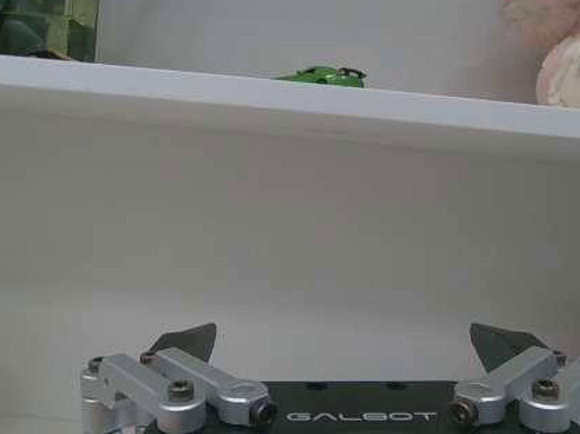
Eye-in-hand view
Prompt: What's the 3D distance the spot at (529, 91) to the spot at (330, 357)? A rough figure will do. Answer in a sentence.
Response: From the spot at (529, 91) to the spot at (330, 357) it is 351 millimetres.

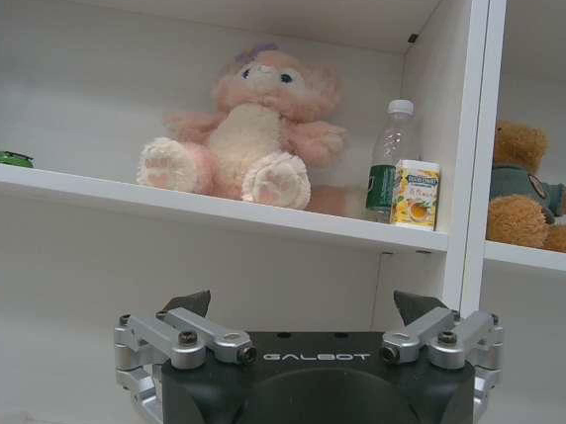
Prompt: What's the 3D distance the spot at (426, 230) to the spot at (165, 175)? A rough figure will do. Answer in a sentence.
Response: From the spot at (426, 230) to the spot at (165, 175) it is 290 millimetres.

